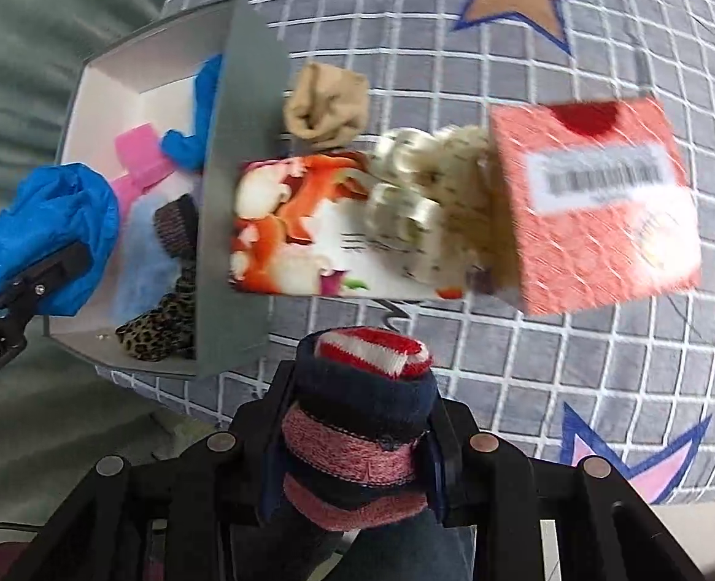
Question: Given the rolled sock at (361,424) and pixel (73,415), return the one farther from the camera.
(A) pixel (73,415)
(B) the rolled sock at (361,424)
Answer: A

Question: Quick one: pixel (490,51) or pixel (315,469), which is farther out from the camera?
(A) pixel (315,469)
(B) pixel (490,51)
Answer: B

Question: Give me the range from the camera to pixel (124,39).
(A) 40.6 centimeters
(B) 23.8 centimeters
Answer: B

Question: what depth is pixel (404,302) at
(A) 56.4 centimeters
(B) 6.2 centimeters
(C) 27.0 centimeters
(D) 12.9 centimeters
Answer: C

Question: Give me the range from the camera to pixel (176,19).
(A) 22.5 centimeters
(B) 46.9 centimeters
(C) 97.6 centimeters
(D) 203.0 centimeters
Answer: A

